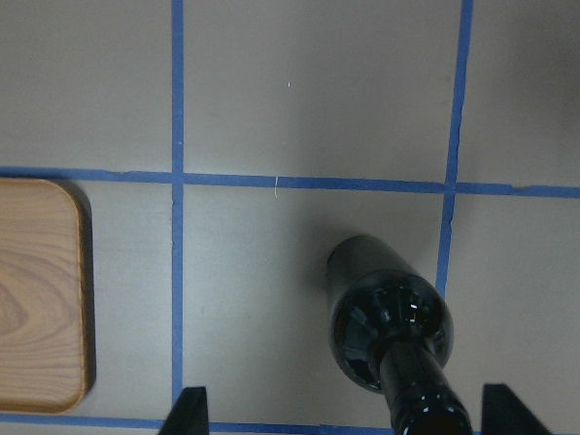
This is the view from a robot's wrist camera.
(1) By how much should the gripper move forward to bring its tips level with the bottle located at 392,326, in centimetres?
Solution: 7.3 centimetres in the pointing direction.
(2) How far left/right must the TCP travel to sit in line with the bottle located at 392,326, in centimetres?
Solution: 3.2 centimetres to the right, approximately.
